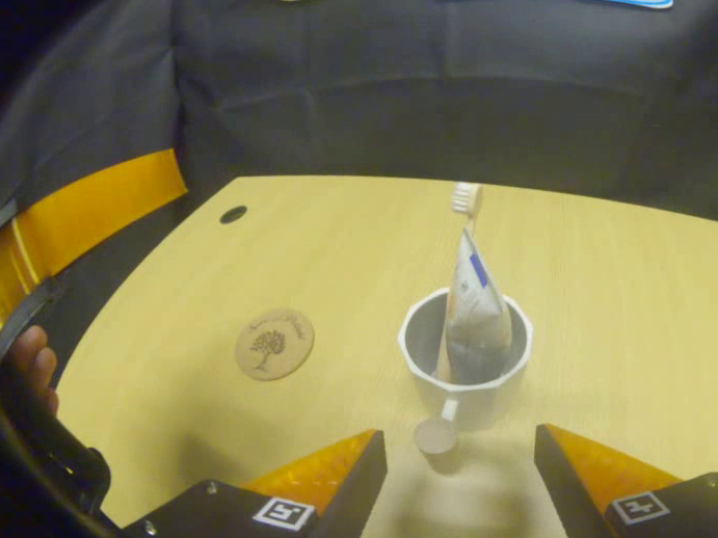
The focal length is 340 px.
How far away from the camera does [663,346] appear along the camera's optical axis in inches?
8.33

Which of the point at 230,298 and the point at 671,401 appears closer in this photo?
the point at 671,401

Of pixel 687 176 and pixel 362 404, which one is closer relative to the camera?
pixel 362 404

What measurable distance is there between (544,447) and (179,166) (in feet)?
3.738

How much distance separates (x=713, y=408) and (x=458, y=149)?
0.549 m

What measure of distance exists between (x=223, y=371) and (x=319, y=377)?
0.349 ft

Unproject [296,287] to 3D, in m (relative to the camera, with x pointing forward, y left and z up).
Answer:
(0.382, 0.071, -0.021)

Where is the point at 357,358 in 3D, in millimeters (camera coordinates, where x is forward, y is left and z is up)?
(279, 3, -84)

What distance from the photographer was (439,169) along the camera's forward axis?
58.1 centimetres

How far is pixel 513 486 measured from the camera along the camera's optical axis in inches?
6.59

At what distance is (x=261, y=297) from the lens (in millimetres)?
382

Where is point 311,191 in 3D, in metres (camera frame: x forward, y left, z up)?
(0.591, 0.089, 0.154)

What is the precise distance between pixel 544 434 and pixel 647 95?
1.678ft

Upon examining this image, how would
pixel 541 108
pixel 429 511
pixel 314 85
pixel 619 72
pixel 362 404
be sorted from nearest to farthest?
1. pixel 429 511
2. pixel 362 404
3. pixel 619 72
4. pixel 541 108
5. pixel 314 85

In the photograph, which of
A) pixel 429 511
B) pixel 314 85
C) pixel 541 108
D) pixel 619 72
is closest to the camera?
pixel 429 511

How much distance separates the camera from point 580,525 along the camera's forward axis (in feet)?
0.193

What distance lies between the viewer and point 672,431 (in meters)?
0.151

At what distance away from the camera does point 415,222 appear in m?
0.438

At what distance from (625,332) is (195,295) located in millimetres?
498

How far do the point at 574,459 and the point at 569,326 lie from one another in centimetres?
21.4

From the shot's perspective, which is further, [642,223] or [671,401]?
[642,223]

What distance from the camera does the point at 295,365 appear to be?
0.945 feet

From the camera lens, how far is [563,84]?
36.3 cm
